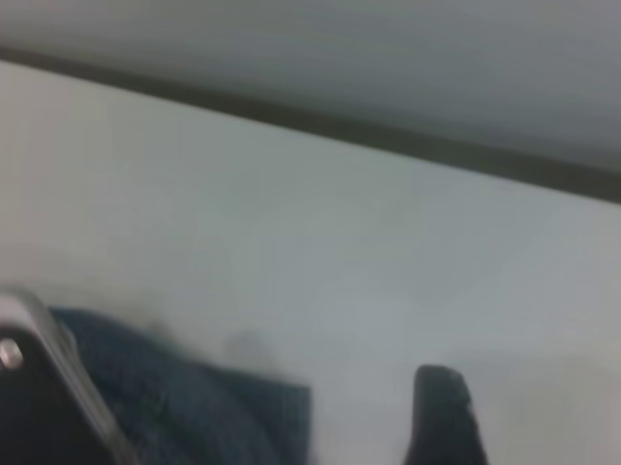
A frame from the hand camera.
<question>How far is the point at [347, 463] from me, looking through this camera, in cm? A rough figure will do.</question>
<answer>The depth is 48 cm.</answer>
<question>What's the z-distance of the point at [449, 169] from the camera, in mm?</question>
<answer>Looks like 546 mm.</answer>
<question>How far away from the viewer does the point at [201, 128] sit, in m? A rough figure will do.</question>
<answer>0.58 m.</answer>
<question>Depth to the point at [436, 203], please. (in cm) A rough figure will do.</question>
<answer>Around 54 cm.</answer>
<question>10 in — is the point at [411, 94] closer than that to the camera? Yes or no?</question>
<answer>No.</answer>
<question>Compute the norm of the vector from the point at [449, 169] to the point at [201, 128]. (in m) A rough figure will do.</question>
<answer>About 0.20 m apart.</answer>
